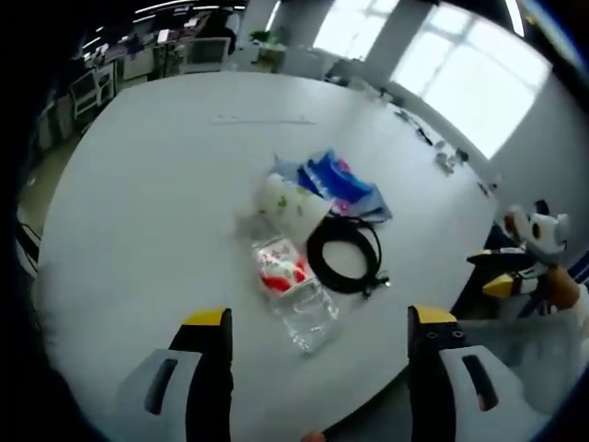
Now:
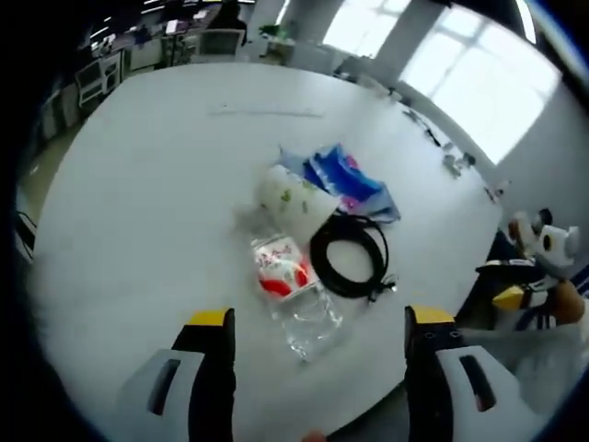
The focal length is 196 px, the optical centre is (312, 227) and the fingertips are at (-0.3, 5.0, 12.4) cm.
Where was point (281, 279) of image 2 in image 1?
[281, 276]
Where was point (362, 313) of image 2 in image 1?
[356, 308]
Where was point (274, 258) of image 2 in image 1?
[274, 258]
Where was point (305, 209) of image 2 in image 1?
[300, 213]
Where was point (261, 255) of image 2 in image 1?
[262, 256]
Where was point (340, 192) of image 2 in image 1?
[332, 196]
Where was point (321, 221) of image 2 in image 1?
[315, 223]
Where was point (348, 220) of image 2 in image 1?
[341, 221]
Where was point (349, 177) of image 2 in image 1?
[341, 180]
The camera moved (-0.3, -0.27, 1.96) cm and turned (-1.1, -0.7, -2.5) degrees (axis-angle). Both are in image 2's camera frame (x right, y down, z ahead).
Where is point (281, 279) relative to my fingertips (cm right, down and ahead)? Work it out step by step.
In image 1: (281, 276)
Lens distortion: small
With the camera's turn undone = (281, 276) rotated by (1.1, 0.7, 2.5) degrees = (282, 271)
Shift in y = 271 − 279 = -8 px, too small to triangulate
Depth ≈ 15.7 cm
Right of the camera ≈ -2.6 cm
Down from the camera ≈ 4.3 cm
From the fingertips = (right, down, depth) − fingertips = (-2.6, 4.3, 15.7) − (-0.3, 5.0, 12.4) = (-2.3, -0.7, 3.3) cm
Between the fingers? no
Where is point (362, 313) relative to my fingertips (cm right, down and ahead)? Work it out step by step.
In image 1: (356, 308)
Lens distortion: small
With the camera's turn undone = (356, 308) rotated by (1.1, 0.7, 2.5) degrees = (355, 306)
Shift in x = 355 − 362 = -7 px, too small to triangulate
Depth ≈ 22.2 cm
Right of the camera ≈ 6.1 cm
Down from the camera ≈ 10.7 cm
From the fingertips = (right, down, depth) − fingertips = (6.1, 10.7, 22.2) − (-0.3, 5.0, 12.4) = (6.4, 5.7, 9.8) cm
Between the fingers? no
